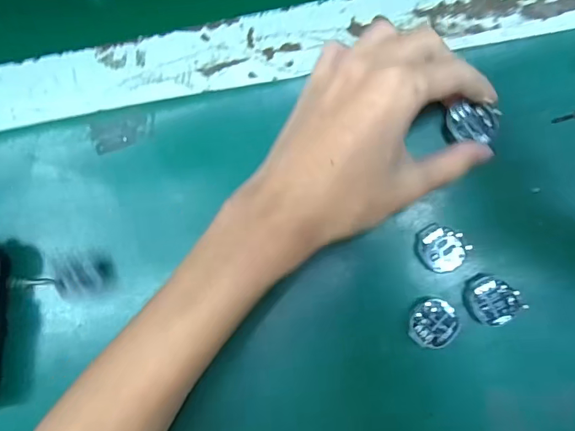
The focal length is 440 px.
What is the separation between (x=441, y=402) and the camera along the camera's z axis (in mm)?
254

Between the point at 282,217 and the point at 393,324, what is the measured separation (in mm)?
108

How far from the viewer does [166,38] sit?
0.297m

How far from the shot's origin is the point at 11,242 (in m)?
0.302

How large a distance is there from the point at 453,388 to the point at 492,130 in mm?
151

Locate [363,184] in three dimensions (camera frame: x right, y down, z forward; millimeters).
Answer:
(36, -15, 209)

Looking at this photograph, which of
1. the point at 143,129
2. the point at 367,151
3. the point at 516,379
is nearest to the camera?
the point at 367,151

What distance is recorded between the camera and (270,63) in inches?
11.18

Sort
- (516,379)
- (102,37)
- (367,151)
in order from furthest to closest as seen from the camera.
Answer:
(102,37) → (516,379) → (367,151)

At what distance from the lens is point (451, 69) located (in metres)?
0.214

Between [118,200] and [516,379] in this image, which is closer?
[516,379]

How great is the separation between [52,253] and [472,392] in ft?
0.913

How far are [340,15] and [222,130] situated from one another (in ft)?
0.347

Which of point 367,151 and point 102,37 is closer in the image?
point 367,151

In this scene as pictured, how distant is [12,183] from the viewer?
305 millimetres

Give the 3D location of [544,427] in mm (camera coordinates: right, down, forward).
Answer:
(144, 119, 244)

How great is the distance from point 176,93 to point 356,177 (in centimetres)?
14.9

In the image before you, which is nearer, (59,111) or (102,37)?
(59,111)

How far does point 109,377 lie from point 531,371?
0.232 metres

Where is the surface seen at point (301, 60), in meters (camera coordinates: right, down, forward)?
(0.009, -0.100, 0.281)

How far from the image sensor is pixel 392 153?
0.685 feet

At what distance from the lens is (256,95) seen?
0.927ft

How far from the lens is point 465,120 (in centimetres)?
25.5
